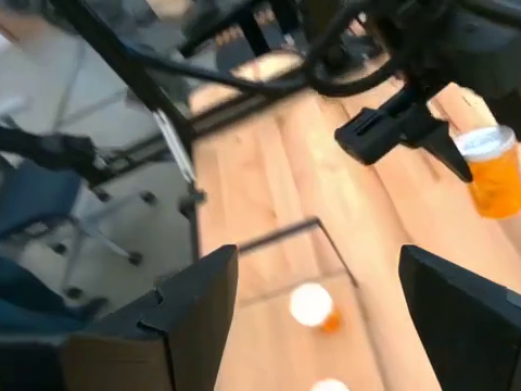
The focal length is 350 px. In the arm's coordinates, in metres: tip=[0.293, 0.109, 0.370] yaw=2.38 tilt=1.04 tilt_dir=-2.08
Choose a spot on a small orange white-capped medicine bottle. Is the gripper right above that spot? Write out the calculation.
Small orange white-capped medicine bottle: pixel (485, 144)
Where the gripper would land: below the picture
Gap right in the picture ≈ 0.090 m
Gap up in the picture ≈ 0.137 m
Picture right, in the arm's axes = (cos(yaw), sin(yaw)) = (cos(2.38), sin(2.38)) = (-0.724, 0.690)
Picture up, in the arm's axes = (-sin(yaw), cos(yaw)) = (-0.690, -0.724)
Move = gap right × picture right + gap up × picture up = 0.090 × (-0.724, 0.690) + 0.137 × (-0.690, -0.724) = (-0.160, -0.037) m
New position = tip + move = (0.293, 0.109) + (-0.160, -0.037) = (0.133, 0.072) m
Length of the move = √((-0.160)² + (-0.037)²) = 0.164 m
Lined up (within 0.02 m)? 0.164 ≥ 0.02, so no
